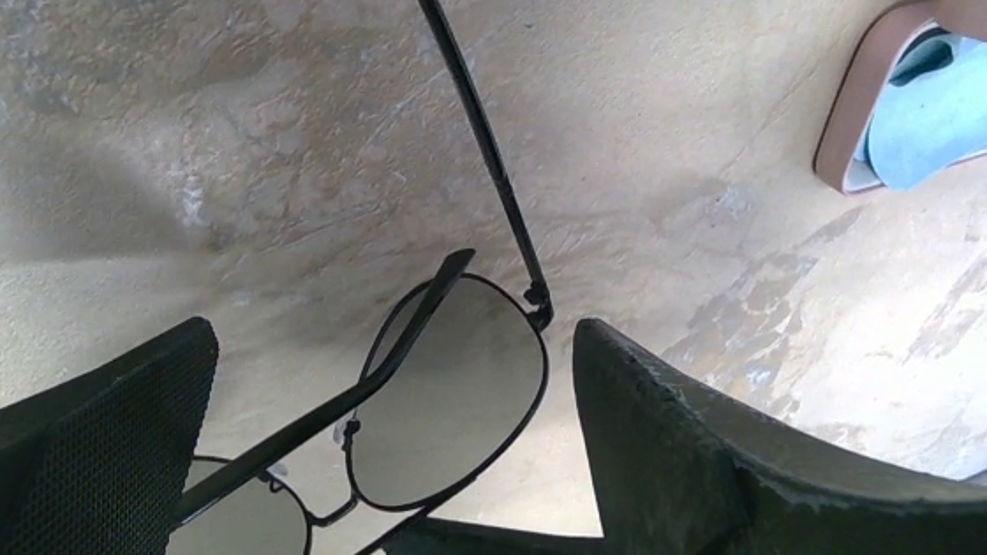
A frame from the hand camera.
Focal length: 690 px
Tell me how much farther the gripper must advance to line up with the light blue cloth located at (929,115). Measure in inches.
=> 4.8 in
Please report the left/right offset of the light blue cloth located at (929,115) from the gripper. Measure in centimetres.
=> right 20.0 cm
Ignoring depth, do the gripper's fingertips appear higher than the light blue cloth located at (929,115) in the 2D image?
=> no
